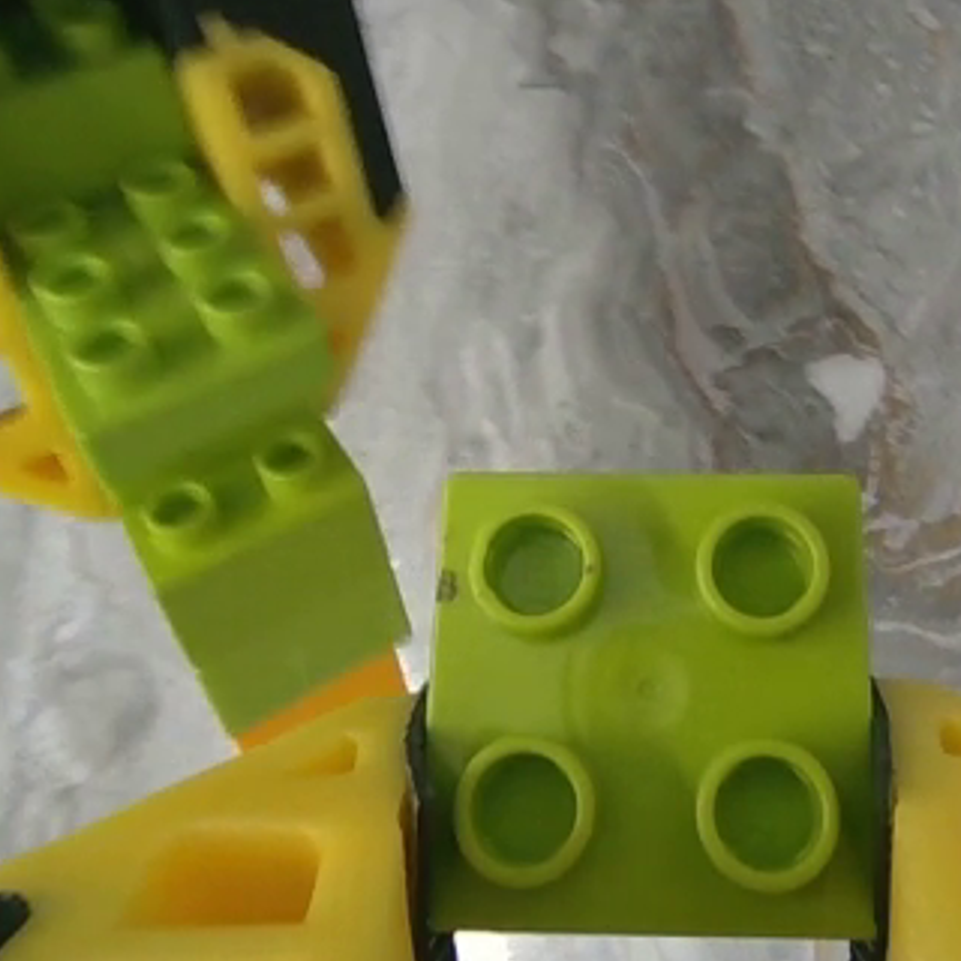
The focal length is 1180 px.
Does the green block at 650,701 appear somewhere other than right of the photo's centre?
no
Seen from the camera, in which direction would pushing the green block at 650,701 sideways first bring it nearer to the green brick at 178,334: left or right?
left
